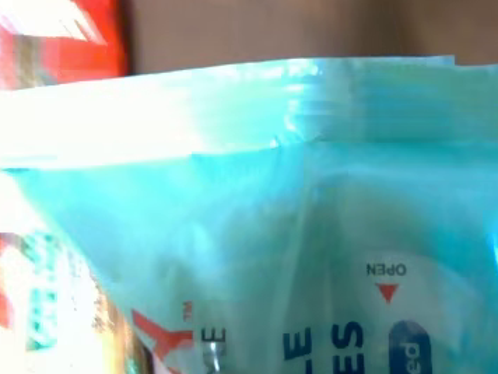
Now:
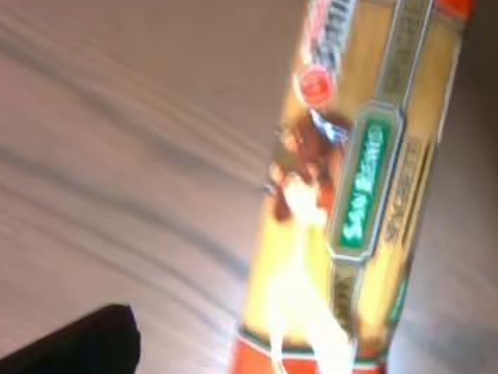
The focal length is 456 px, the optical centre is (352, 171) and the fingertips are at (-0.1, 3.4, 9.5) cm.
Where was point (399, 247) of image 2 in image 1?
[109, 334]
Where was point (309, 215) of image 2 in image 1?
out of view
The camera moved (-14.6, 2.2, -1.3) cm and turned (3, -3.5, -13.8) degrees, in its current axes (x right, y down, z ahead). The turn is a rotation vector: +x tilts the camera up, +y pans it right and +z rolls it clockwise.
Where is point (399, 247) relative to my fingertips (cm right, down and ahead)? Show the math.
Same point in image 1: (109, 334)
Lens distortion: small
With the camera's turn undone = (109, 334) rotated by (-3, 3.5, 13.8) degrees = (106, 296)
Shift in x = 106 − 399 = -293 px
Pixels from centre = 106 − 352 = -246 px
Depth = (focal length × move right − pixels from centre × move ahead) / shift = (456 × (-14.6) − (-246) × (-1.3)) / (-293) = (-6657.6 − 319.8) / (-293) = -6977.4 / (-293) = 23.8 cm
Right of the camera = (x − centre x) × depth / focal length = (399 − 352) × 23.8 / 456 = 2.5 cm
Down from the camera = (y − centre y) × depth / focal length = (247 − 171) × 23.8 / 456 = 4.0 cm
Offset = (right, down, depth) − fingertips = (2.5, 4.0, 23.8) − (-0.1, 3.4, 9.5) = (2.6, 0.6, 14.3) cm
Between the fingers? no
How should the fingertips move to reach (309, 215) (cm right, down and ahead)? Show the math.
Same point in image 1: out of view, so can't triangulate
Depth by eye ≈ 22.2 cm
Right of the camera = (x − centre x) × depth / focal length = (309 − 352) × 22.2 / 456 = -2.1 cm
Down from the camera = (y − centre y) × depth / focal length = (215 − 171) × 22.2 / 456 = 2.1 cm
Offset = (right, down, depth) − fingertips = (-2.1, 2.1, 22.2) − (-0.1, 3.4, 9.5) = (-2.0, -1.3, 12.7) cm
Between the fingers? no
